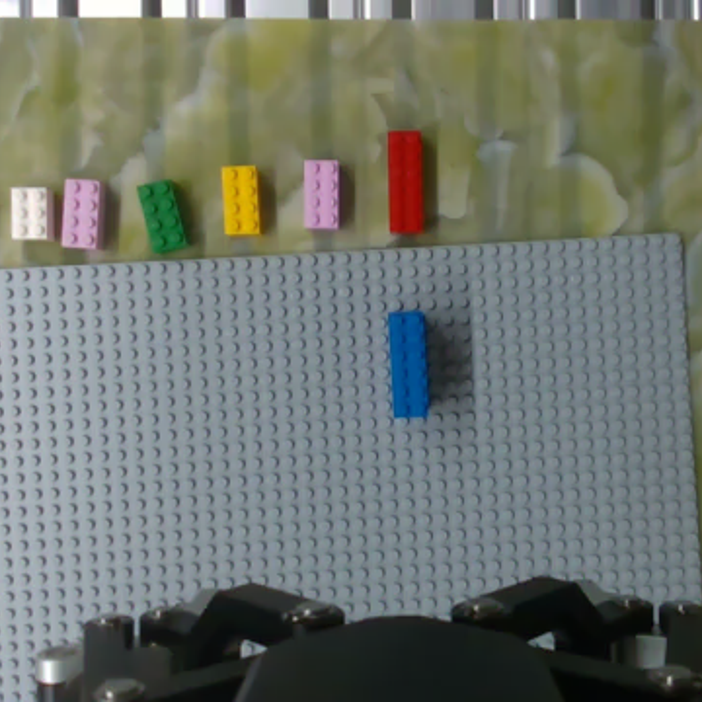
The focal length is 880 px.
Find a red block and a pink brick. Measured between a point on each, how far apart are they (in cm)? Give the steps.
Red block: at (402, 139), depth ≈ 41.2 cm
Pink brick: at (320, 168), depth ≈ 41.2 cm
Gap across the image ≈ 4.1 cm
Depth gap = 41.2 - 41.2 = 0.0 cm
Total distance = sqrt(gap across the image^2 + depth gap^2) = sqrt(4.1^2 + 0.0^2) = 4.1 cm
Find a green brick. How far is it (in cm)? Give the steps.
Pixel: (156, 194)
Opposite edges: (154, 184), (170, 250)
Apparent size = sqrt((170 - 154)^2 + (250 - 184)^2) = 68 px
Real size ≈ 3.1 cm
Distance from the camera = focal length * real size / apparent size = 880 * 3.1 / 68 = 40.1 cm
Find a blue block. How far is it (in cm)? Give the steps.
Pixel: (406, 322)
Opposite edges: (406, 312), (410, 415)
Apparent size = sqrt((410 - 406)^2 + (415 - 312)^2) = 103 px
Real size ≈ 4.6 cm
Distance from the camera = focal length * real size / apparent size = 880 * 4.6 / 103 = 39.3 cm
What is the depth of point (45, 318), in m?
0.415
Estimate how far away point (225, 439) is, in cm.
41.7
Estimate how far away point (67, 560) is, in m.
0.414
